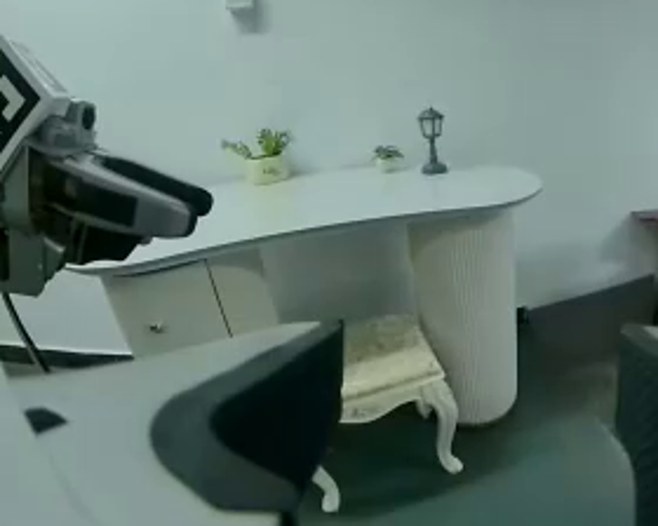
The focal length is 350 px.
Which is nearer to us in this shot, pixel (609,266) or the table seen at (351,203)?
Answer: Pretty sure it's the table seen at (351,203).
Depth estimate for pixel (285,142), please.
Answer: Roughly 113.5 centimeters.
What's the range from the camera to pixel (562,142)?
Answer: That's 107.0 centimeters.
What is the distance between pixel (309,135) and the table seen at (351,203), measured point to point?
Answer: It's about 45.5 centimeters.
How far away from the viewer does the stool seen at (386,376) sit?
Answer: 80.3 centimeters or so.
